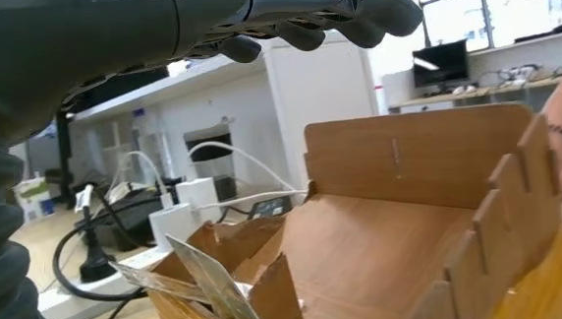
Question: Estimate the camera's range to the spot at pixel (213, 237). (in metres) No need to be exact.
Answer: approximately 0.35 m

Question: Say the depth of the spot at pixel (233, 237). (in metres) No need to be exact.
Answer: approximately 0.35 m

Question: Quick one: depth of the spot at pixel (196, 218) (metres)? No need to be exact.
Answer: approximately 0.52 m

Question: depth of the spot at pixel (187, 221)
(in metres) No need to be exact.
Answer: approximately 0.52 m

Question: Give an estimate of the distance between the spot at pixel (187, 221) and the spot at pixel (213, 237). (in metres) No need to be exact.
Answer: approximately 0.18 m

Question: Distance between the spot at pixel (233, 237) and the spot at pixel (196, 218) please
(in metres) No need to be exact.
Answer: approximately 0.18 m

